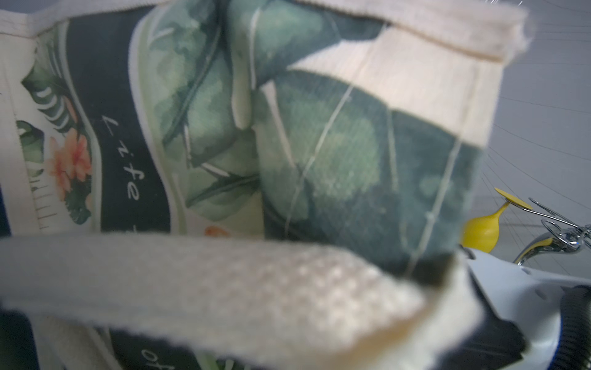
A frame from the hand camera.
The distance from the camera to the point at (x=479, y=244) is 51.5 centimetres.
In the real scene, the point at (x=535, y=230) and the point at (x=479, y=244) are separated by 18.6 centimetres, point to point.
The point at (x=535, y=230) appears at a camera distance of 54.9 centimetres.
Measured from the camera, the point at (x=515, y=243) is 57.4 centimetres away.
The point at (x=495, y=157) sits 63.5 centimetres from the camera.
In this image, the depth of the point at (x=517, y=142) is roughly 59.8 centimetres.
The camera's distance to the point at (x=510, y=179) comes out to 60.3 centimetres.
